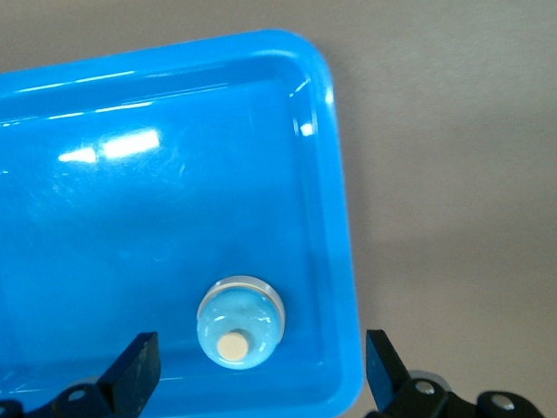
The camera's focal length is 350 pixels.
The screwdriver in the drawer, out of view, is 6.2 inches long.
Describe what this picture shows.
A small round light-blue object with a pale button-like knob sits in a glossy blue tray on a grey-brown surface, with two black gripper fingers at the bottom edge.
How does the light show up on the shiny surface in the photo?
As bright white reflections
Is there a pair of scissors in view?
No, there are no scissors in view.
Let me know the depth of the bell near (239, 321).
I'd estimate 0.225 m.
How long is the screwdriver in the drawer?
6.2 inches
